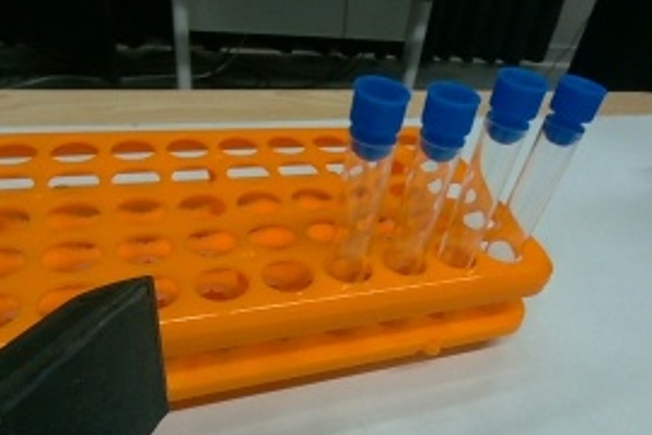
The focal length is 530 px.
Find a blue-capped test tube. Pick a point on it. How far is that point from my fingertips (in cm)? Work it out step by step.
Where the fingertips would meet: pixel (417, 309), depth ≈ 11.2 cm
Blue-capped test tube: pixel (452, 100), depth ≈ 15.6 cm
Ahead = object depth - fingertip depth = 15.6 - 11.2 = 4.4 cm
Right of the fingertips ≈ 1.5 cm
Down from the fingertips ≈ -6.0 cm
Straight-line distance = sqrt(ahead^2 + right^2 + down^2) = sqrt(4.4^2 + 1.5^2 + (-6.0)^2) = 7.6 cm
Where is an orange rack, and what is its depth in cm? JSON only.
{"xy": [13, 218], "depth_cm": 18.6}
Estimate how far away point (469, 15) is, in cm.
223.2
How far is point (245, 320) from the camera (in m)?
0.169
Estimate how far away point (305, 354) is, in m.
0.192
